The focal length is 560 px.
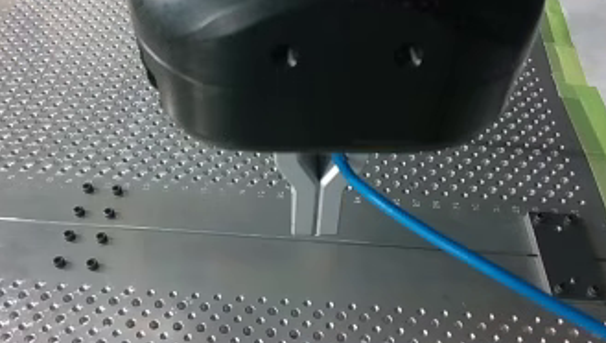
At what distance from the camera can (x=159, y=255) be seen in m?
0.516

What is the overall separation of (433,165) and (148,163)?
309 millimetres

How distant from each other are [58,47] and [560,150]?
0.627 m

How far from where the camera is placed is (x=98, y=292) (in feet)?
1.594

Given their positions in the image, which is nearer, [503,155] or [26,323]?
[26,323]

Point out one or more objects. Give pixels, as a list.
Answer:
- cable (468, 253)

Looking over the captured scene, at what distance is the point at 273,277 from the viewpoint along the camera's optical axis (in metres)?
0.508

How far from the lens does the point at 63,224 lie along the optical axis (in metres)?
0.534

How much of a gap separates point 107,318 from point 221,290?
10.0cm

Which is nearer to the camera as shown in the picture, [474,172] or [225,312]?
[225,312]

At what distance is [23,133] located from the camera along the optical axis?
614 millimetres

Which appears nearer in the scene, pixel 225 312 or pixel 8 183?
pixel 225 312

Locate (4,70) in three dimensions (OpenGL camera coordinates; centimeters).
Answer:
(-37.0, 12.5, -68.5)

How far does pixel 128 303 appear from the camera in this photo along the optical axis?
0.480 m

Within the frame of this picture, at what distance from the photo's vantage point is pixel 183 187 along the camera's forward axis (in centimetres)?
57.5

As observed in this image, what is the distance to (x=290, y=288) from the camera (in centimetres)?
50.1

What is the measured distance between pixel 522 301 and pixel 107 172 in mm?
425

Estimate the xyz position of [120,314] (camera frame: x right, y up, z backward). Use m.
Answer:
(-0.158, -0.124, -0.475)
